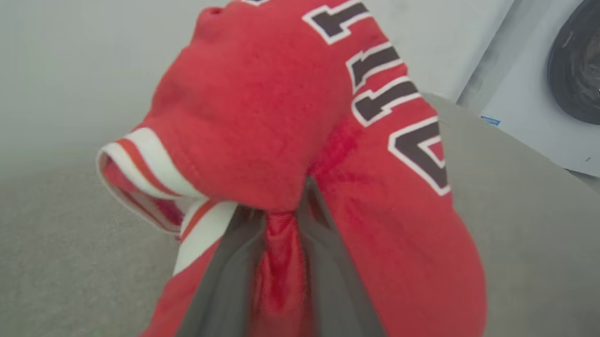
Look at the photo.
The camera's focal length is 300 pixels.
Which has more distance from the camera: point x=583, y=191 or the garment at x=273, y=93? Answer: point x=583, y=191
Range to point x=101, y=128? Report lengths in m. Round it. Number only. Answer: 0.43
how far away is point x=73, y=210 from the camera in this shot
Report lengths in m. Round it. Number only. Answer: 0.24
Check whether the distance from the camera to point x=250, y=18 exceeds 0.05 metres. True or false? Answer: True
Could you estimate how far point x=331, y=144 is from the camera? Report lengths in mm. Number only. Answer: 102
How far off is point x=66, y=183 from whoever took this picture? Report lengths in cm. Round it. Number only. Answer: 27
